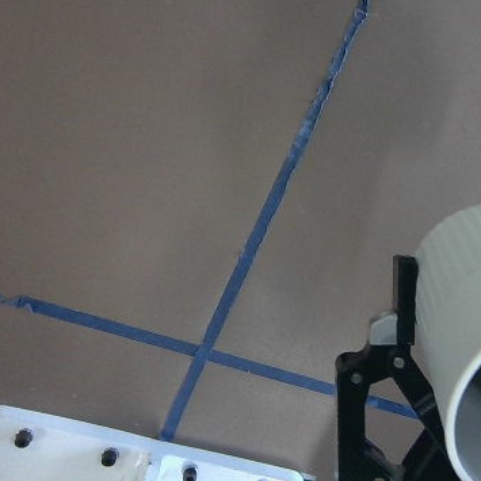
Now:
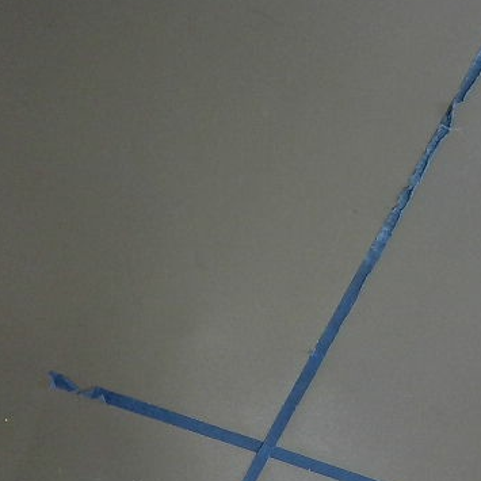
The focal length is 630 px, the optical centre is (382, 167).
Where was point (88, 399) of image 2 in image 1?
[13, 307]
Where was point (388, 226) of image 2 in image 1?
[309, 120]
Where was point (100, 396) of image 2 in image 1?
[26, 304]
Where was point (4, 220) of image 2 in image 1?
out of view
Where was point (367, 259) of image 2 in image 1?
[290, 155]
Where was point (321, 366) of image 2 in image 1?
[252, 266]
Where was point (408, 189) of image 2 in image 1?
[327, 79]
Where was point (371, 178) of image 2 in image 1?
[287, 69]
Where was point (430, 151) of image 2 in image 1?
[347, 38]
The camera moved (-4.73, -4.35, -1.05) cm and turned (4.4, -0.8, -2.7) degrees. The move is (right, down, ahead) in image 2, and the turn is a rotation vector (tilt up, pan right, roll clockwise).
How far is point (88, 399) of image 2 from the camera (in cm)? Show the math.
In image 1: (13, 307)
Lens distortion: small
Corrected for the turn = (13, 307) rotated by (-4.4, 0.8, 2.7) degrees = (10, 340)
Disparity in x = 10 - 88 = -78 px
Pixels from centre = 10 - 382 = -372 px
Depth = (focal length × move right - pixels from centre × move ahead) / disparity = (630 × (-4.73) - (-372) × (-1.05)) / (-78) = (-2979.9 - 390.6) / (-78) = -3370.5 / (-78) = 43.2 cm
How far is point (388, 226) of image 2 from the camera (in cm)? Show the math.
In image 1: (309, 120)
Lens distortion: small
Corrected for the turn = (309, 120) rotated by (-4.4, 0.8, 2.7) degrees = (319, 165)
Disparity in x = 319 - 388 = -69 px
Pixels from centre = 319 - 382 = -63 px
Depth = (focal length × move right - pixels from centre × move ahead) / disparity = (630 × (-4.73) - (-63) × (-1.05)) / (-69) = (-2979.9 - 66.15) / (-69) = -3046.05 / (-69) = 44.1 cm
